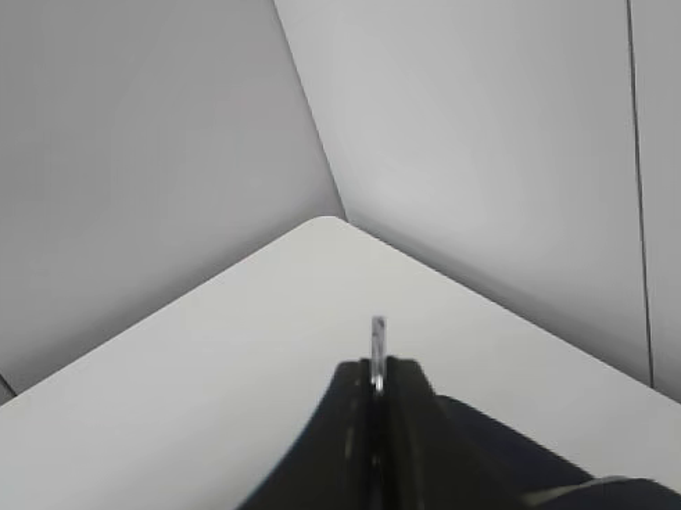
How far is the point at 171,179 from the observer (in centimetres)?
72.2

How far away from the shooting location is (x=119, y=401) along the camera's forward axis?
0.627 metres

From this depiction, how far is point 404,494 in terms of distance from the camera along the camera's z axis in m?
0.077

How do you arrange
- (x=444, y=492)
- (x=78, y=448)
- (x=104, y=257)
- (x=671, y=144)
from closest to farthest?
(x=444, y=492) → (x=671, y=144) → (x=78, y=448) → (x=104, y=257)

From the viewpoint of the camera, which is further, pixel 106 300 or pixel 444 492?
pixel 106 300

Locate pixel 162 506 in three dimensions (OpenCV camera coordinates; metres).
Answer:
(-0.127, 0.181, 0.501)

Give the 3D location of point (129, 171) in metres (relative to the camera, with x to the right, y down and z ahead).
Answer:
(-0.209, -0.084, 0.697)

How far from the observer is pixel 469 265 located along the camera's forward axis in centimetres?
64.4

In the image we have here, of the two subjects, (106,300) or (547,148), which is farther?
(106,300)

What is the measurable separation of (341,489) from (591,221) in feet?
1.432

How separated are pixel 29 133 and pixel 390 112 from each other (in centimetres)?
32.7

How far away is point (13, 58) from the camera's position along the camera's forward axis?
61.1cm

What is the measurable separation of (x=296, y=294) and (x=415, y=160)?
0.579ft

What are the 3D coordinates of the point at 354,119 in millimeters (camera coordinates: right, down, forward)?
(14, -137, 690)

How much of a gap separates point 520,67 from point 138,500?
415 millimetres

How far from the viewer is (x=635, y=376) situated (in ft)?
1.697

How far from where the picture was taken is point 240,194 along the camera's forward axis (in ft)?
2.514

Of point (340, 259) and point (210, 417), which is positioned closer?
point (210, 417)

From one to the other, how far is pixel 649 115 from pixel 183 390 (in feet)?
1.421

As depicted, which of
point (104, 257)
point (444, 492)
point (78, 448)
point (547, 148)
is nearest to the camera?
point (444, 492)

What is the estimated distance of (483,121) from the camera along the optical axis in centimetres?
51.6

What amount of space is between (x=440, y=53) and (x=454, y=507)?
1.596 feet

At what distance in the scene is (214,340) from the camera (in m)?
0.656
